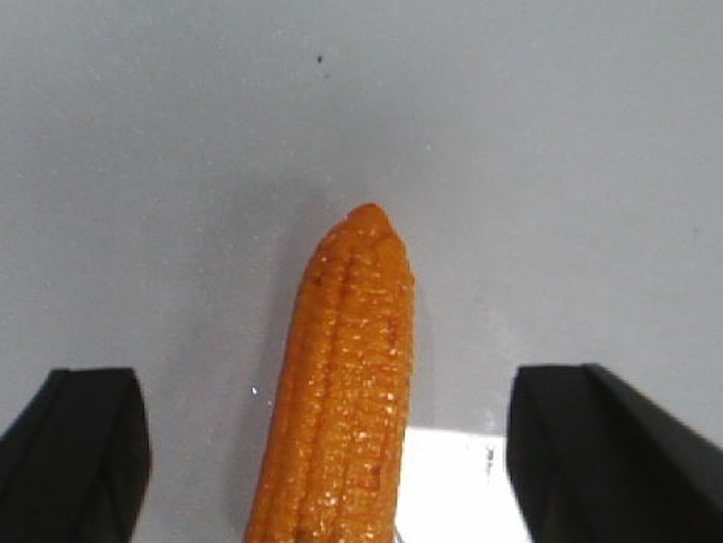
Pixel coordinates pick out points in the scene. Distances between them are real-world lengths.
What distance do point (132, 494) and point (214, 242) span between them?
0.174 m

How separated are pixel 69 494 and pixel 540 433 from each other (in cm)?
5.8

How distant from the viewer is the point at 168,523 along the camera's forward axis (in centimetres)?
27.2

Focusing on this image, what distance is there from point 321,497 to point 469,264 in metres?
0.098

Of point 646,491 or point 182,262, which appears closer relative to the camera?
point 646,491

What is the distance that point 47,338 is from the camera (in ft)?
0.879

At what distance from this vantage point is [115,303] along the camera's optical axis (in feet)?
0.882

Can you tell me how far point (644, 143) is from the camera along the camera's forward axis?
27.6 centimetres

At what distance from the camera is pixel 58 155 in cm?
26.6

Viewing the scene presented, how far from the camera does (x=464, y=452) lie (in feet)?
0.905

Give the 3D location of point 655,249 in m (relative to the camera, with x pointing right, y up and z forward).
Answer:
(0.102, 0.008, 0.277)

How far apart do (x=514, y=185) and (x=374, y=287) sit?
7.2 cm

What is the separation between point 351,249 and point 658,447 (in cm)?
15.6

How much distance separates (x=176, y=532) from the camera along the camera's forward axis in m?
0.272

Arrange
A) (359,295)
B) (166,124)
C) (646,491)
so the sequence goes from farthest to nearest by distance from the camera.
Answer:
(166,124), (359,295), (646,491)

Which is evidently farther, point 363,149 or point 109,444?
point 363,149

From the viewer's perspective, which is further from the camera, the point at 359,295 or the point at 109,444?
the point at 359,295

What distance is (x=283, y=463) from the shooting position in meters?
0.227

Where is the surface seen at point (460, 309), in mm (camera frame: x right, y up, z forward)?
(35, -13, 274)

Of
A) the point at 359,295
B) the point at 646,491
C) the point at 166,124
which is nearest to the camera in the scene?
the point at 646,491

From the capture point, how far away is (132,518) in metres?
0.103

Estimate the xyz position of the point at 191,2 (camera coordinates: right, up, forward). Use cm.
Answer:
(-6.1, 9.7, 26.7)

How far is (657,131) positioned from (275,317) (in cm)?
15.0
